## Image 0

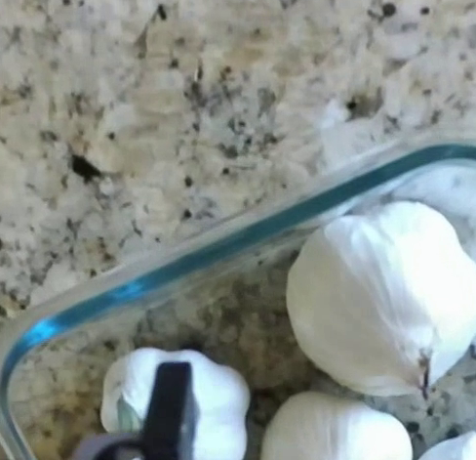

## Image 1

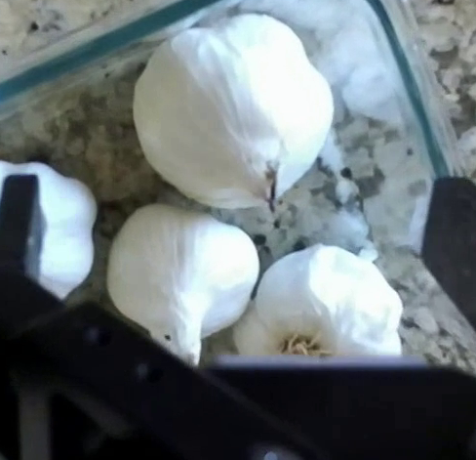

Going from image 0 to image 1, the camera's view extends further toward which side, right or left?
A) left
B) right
B)
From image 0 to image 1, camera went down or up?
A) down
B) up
A)
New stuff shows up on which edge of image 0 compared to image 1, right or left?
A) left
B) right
A)
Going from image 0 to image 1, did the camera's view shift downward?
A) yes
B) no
A)
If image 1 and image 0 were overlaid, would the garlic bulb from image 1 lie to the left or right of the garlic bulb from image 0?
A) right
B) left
B)
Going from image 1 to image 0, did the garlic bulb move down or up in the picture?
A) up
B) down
B)
